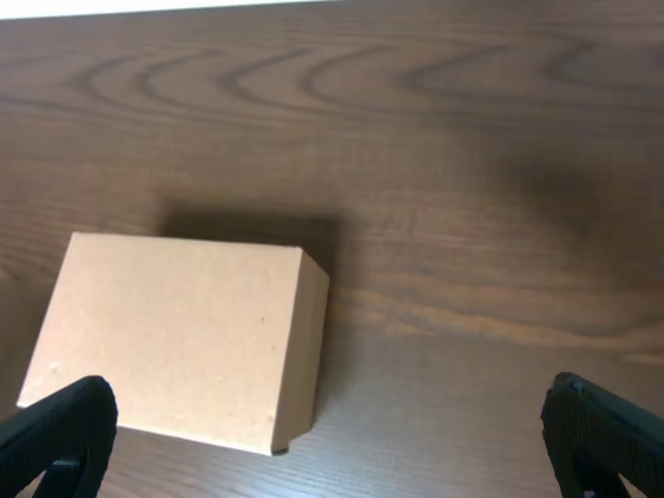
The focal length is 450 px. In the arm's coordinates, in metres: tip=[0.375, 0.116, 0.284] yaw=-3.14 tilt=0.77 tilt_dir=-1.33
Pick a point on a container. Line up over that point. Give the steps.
Container: pixel (176, 339)
Going straight down, the gripper lands at: (405, 398)
Error right in the image ~ -0.148 m
Error up in the image ~ 0.037 m
Image right, in the arm's axes = (cos(yaw), sin(yaw)) = (cos(-3.14), sin(-3.14)) = (-1.000, -0.002)
Image up, in the arm's axes = (-sin(yaw), cos(yaw)) = (0.002, -1.000)
Move = error right * image right + error up * image up = -0.148 * (-1.000, -0.002) + 0.037 * (0.002, -1.000) = (0.148, -0.037) m
New position = tip + move = (0.375, 0.116) + (0.148, -0.037) = (0.523, 0.079) m
Length of the move = sqrt(0.148**2 + (-0.037)**2) = 0.153 m
Lined up to begin with (within 0.02 m)? 0.153 >= 0.02, so no
